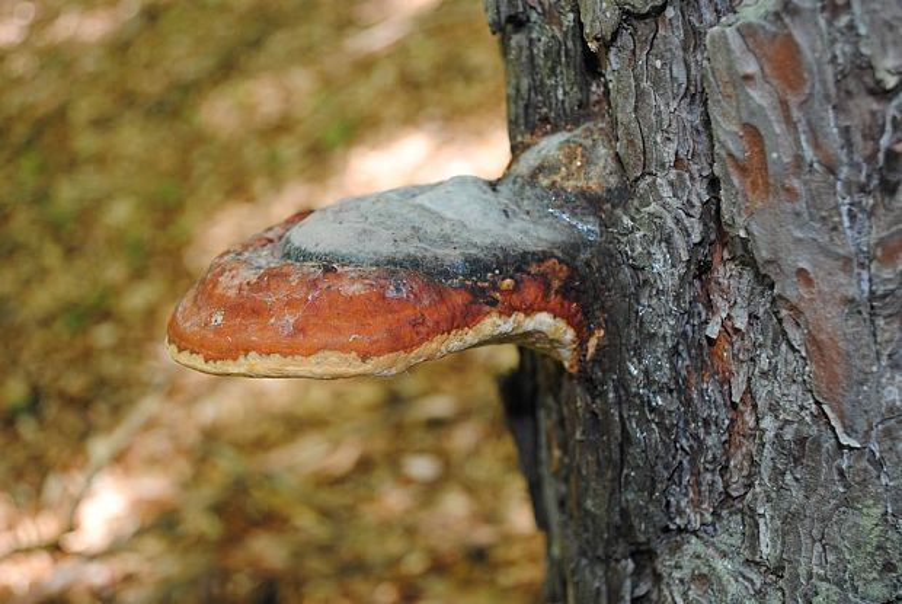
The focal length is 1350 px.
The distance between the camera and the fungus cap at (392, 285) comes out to thirty-seven centimetres.
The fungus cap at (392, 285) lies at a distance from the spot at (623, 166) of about nine centimetres.
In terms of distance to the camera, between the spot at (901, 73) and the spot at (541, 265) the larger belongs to the spot at (541, 265).
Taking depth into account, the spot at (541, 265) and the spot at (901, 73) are twelve centimetres apart.
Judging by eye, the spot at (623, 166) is forty-one centimetres from the camera.
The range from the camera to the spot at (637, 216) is forty-one centimetres.
